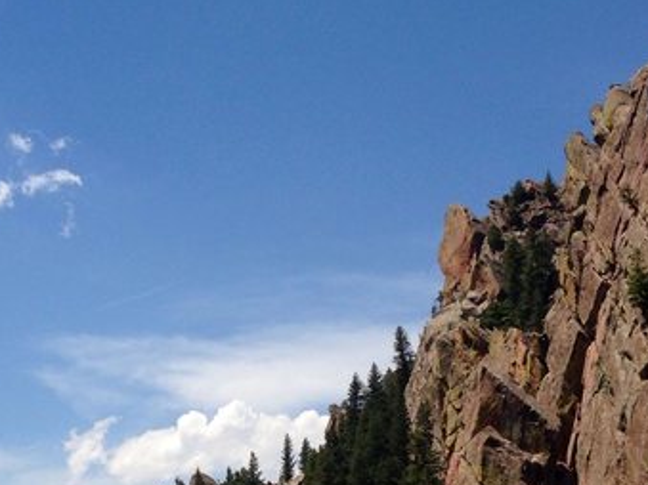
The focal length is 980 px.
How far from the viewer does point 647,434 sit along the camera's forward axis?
43.9 m

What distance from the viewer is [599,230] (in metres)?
60.5

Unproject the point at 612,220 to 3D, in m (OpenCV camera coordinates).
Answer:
(16.54, -1.23, 58.22)

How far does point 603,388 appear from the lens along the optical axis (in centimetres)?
5168

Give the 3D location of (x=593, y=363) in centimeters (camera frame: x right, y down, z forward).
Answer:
(1487, 677, 5585)

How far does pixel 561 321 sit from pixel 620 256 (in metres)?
12.5

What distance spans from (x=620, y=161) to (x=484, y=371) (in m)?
15.2

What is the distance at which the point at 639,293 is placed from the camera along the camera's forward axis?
48568mm

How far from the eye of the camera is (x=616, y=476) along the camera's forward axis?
46.7 metres

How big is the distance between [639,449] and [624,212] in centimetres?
1600

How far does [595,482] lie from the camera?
50264mm

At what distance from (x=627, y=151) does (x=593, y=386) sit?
14.3 metres

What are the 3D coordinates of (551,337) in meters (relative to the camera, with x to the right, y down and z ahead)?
(15.08, 6.35, 66.91)

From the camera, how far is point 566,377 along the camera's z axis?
60.7 metres

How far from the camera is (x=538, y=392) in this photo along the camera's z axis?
6478 centimetres

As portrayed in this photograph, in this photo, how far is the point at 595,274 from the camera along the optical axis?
59145 millimetres
